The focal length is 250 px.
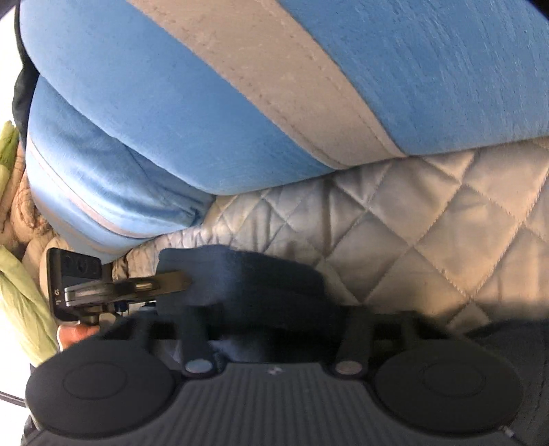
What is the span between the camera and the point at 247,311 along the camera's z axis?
102 millimetres

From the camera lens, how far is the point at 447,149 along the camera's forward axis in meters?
0.10

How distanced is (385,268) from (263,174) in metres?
0.09

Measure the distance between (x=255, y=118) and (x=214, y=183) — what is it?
0.09 metres

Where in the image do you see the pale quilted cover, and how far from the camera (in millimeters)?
[446, 223], 99 millimeters

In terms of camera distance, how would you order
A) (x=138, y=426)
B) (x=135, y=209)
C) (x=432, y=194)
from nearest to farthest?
(x=138, y=426) → (x=432, y=194) → (x=135, y=209)

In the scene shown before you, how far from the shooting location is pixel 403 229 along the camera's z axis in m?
0.12

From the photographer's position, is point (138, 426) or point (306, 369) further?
point (306, 369)

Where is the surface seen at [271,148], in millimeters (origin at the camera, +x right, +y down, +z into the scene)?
(0, -45, 132)

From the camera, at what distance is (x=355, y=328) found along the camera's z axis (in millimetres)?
76

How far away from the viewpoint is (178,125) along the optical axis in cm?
13.3

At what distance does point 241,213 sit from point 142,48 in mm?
151

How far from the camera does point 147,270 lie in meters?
0.39

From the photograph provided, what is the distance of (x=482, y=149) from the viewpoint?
0.09 m

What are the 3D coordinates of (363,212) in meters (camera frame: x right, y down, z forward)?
(0.051, -0.011, 0.136)

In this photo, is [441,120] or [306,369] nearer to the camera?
[306,369]

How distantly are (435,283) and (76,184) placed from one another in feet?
1.17

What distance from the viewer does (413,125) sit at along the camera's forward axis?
8.8 centimetres
